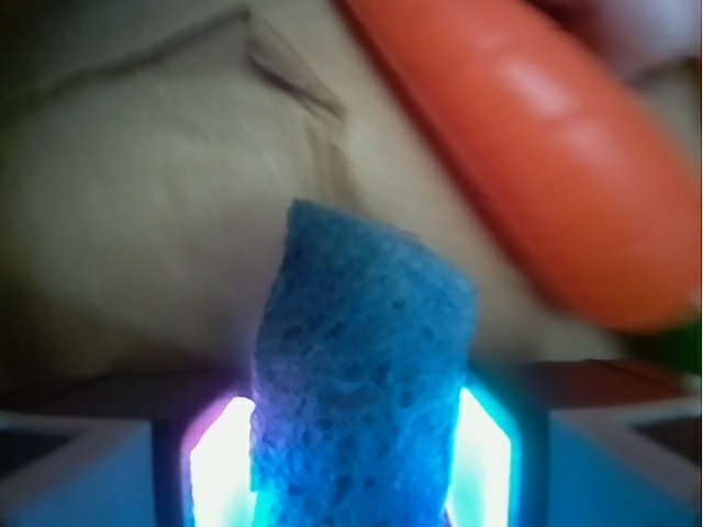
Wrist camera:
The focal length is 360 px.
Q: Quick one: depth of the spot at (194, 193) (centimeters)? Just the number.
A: 8
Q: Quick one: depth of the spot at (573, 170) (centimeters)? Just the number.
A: 7
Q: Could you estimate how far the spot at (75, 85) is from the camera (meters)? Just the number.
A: 0.07
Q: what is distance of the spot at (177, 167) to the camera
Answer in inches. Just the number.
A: 3
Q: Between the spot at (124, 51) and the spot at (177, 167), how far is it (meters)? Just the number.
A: 0.03
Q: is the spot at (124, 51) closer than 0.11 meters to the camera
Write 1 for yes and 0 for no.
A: 1
